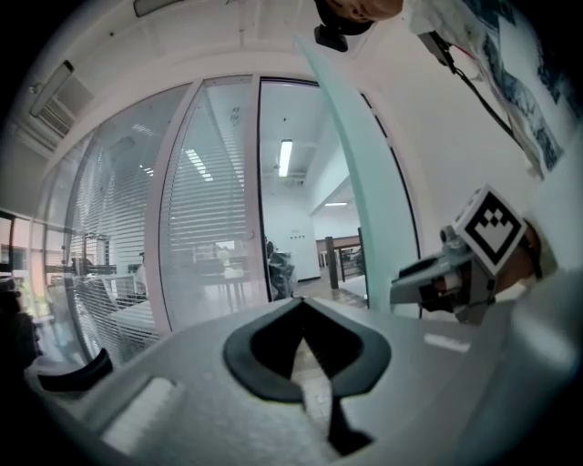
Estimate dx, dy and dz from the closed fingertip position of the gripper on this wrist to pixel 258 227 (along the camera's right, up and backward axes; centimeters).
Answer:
(-14.3, 6.7, -37.5)

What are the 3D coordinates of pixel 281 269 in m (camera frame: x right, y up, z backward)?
(-0.173, -0.463, -1.584)

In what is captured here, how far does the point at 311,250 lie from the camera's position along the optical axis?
13.081ft

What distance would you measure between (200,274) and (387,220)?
860 millimetres

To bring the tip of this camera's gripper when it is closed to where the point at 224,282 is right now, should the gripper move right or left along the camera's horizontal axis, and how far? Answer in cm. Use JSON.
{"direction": "left", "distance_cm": 26.3}

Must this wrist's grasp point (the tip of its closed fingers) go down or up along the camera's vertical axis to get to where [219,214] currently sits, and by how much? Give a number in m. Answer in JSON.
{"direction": "up", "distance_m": 0.115}

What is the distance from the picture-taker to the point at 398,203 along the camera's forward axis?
65.6cm

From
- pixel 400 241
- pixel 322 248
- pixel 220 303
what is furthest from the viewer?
pixel 322 248

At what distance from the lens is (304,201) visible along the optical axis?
415.2 centimetres

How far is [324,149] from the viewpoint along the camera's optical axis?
258.2cm

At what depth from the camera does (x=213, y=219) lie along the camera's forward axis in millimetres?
464

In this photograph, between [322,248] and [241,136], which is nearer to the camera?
[241,136]

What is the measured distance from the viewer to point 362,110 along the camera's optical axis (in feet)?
2.46

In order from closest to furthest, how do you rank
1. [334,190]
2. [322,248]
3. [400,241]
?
[400,241]
[334,190]
[322,248]

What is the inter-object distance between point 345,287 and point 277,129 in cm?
361.8

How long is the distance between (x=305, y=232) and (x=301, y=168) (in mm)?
1867

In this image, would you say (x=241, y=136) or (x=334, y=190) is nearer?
(x=241, y=136)

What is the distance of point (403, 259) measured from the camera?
612 mm

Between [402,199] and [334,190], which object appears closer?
[402,199]

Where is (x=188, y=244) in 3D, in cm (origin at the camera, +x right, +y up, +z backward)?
(-39.9, -5.0, -43.2)

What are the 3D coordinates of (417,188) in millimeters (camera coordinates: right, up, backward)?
(766, 265, -674)

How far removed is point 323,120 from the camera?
2248 millimetres

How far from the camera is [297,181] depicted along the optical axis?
4.20m

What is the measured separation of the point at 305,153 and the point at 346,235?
2.62m

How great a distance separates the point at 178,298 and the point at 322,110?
3.11 m

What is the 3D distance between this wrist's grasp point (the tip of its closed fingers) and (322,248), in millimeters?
4197

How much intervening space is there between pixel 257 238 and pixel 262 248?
0.04 m
